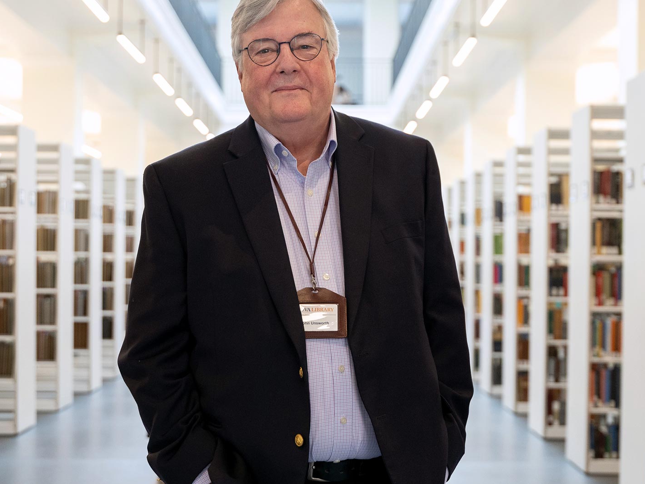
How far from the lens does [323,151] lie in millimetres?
1764

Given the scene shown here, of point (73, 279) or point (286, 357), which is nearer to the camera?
point (286, 357)

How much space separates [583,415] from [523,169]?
3.19m

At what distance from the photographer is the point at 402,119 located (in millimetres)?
19591

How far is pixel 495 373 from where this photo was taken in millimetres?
10014

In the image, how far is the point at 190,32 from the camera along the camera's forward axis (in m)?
15.1

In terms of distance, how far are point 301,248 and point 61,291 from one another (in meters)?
7.39

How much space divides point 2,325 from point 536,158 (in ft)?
15.7

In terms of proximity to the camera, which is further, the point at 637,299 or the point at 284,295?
the point at 637,299

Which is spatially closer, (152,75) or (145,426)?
(145,426)

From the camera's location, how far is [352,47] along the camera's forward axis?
26930 mm

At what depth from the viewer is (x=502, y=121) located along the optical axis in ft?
57.2

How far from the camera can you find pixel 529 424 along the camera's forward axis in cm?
790

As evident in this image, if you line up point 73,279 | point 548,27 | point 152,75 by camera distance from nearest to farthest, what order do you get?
point 73,279
point 548,27
point 152,75

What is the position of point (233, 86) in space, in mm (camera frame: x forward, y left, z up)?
(23520, 2346, 4059)

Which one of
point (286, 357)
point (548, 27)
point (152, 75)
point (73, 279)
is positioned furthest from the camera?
point (152, 75)

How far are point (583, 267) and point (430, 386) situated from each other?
4756 mm

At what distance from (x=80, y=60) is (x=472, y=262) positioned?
5.99m

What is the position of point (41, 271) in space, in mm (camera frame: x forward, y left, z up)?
(8707, 2759, -291)

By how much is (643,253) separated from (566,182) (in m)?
2.61

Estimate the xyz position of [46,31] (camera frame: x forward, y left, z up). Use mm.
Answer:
(10925, 3379, 2573)

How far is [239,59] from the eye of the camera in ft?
5.63

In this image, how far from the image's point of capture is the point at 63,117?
1184cm
